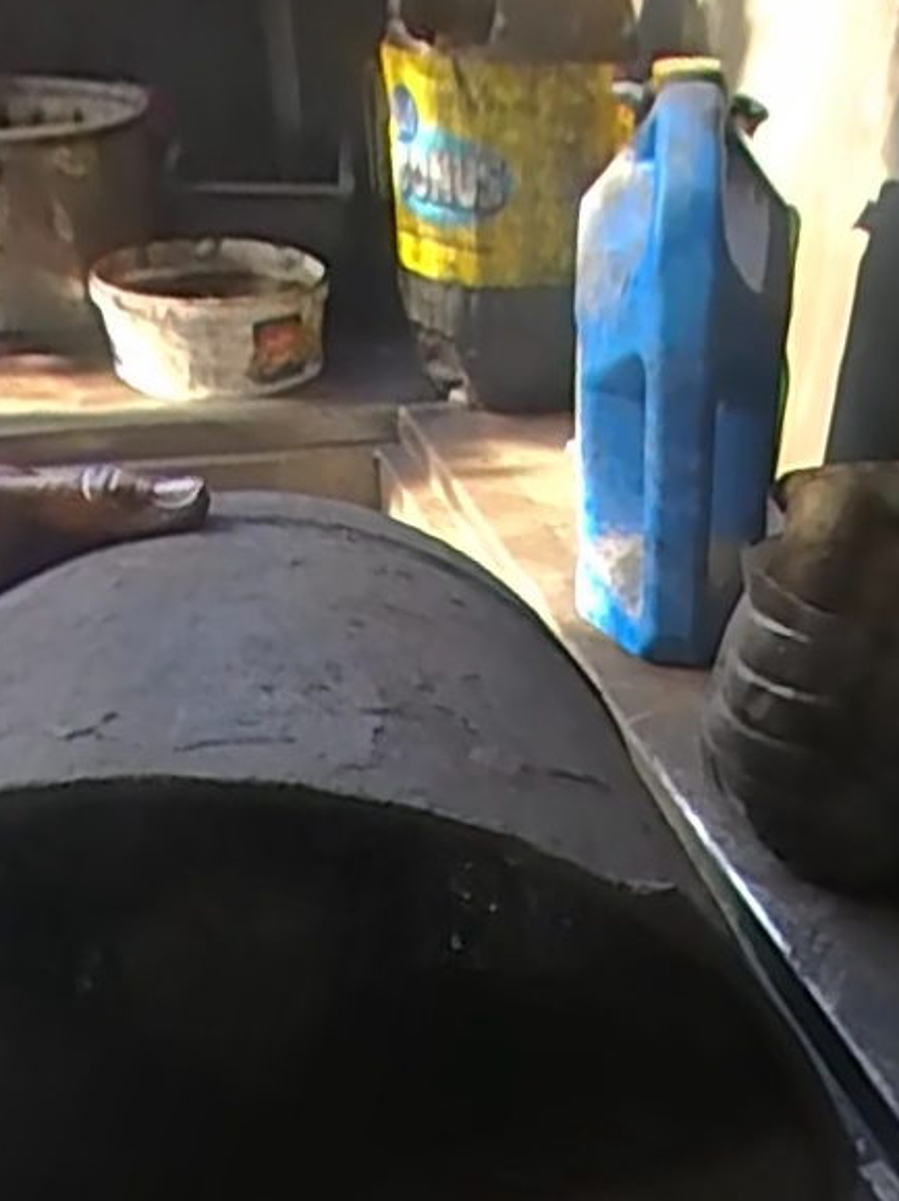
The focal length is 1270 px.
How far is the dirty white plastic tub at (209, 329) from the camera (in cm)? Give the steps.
Opposite edges: (89, 295), (328, 295)
Actual span ≈ 21.5 cm
Span in pixels = 328 - 89 = 239 px
Distance from the camera = focal length · actual span / span in pixels = 1270 · 21.5 / 239 = 114.2 cm
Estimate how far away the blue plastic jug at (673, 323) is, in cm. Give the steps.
Opposite edges: (685, 56), (685, 667)
Actual span ≈ 34.0 cm
Span in pixels = 667 - 56 = 611 px
Distance from the camera = focal length · actual span / span in pixels = 1270 · 34.0 / 611 = 70.7 cm
